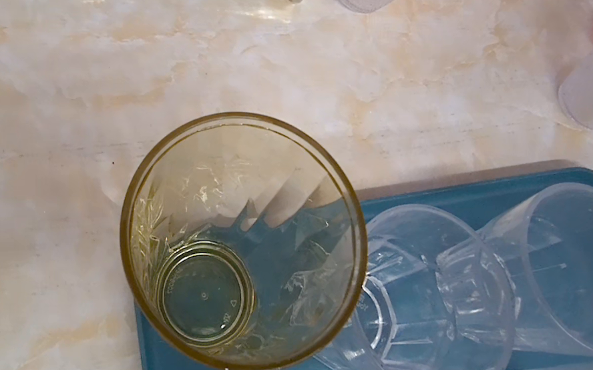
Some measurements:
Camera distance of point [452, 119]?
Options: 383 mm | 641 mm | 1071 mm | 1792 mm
383 mm
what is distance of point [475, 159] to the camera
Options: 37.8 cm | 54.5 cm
37.8 cm
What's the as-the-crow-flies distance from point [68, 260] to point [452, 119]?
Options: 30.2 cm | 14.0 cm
30.2 cm
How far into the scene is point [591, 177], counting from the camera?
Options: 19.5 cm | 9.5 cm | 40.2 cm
40.2 cm
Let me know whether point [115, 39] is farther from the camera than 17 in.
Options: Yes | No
No
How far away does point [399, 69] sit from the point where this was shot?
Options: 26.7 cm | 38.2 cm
38.2 cm
